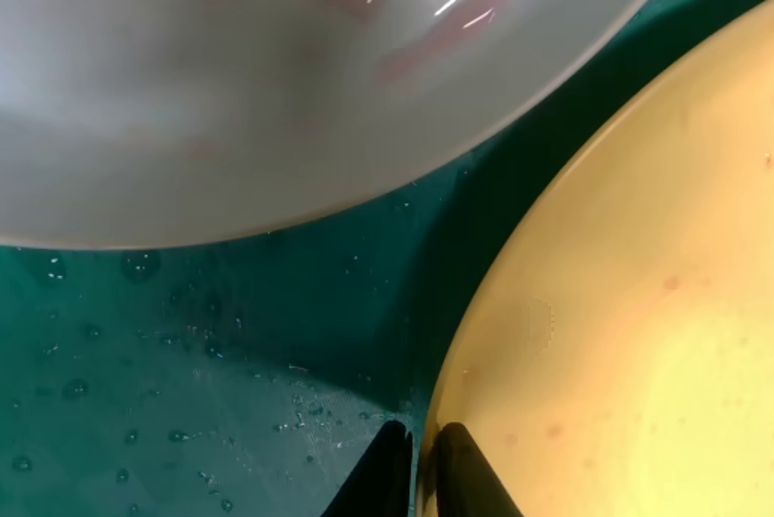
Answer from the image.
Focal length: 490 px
> I'm teleoperating. How do I nudge the gripper in its own frame to get to the white plate at column 161, row 122 in metres? Answer in JSON. Count right and down and forward as positive.
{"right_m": -0.042, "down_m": -0.059, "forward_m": 0.012}
